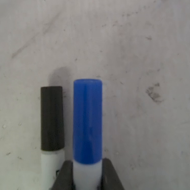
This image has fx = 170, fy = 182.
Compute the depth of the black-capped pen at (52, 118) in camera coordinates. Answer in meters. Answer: 0.099 meters
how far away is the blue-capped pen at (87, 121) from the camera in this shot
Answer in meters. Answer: 0.080 meters
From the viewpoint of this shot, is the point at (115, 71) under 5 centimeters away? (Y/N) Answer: N
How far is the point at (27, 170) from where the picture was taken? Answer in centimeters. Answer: 11.4 centimeters
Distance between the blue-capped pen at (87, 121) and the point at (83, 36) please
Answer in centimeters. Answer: 5.3 centimeters
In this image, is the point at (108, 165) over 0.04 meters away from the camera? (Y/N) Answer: Y
